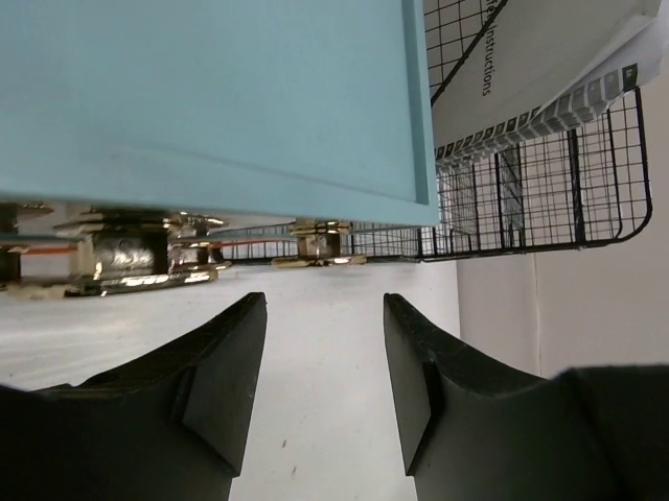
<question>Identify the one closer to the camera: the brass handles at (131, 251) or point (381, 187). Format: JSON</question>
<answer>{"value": "brass handles at (131, 251)"}</answer>
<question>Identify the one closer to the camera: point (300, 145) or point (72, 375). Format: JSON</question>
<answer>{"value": "point (300, 145)"}</answer>
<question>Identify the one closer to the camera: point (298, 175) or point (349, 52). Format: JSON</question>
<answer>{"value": "point (298, 175)"}</answer>
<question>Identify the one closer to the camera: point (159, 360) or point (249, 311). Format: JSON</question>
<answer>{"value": "point (159, 360)"}</answer>
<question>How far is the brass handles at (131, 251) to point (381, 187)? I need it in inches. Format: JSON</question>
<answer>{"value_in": 3.0}</answer>
